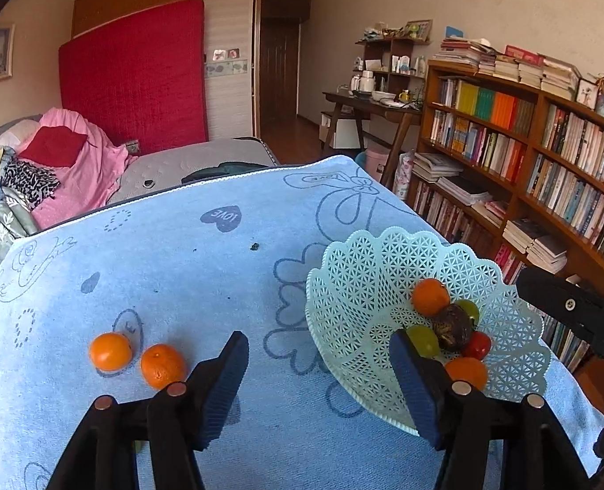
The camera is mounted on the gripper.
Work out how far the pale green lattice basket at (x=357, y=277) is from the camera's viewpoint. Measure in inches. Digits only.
9.9

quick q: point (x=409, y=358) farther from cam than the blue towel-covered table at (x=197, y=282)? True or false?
False.

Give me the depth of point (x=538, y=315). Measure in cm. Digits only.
17.0

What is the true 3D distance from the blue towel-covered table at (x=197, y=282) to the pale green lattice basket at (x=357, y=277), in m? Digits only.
0.173

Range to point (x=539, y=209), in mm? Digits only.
859

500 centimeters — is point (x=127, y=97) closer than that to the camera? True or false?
True.

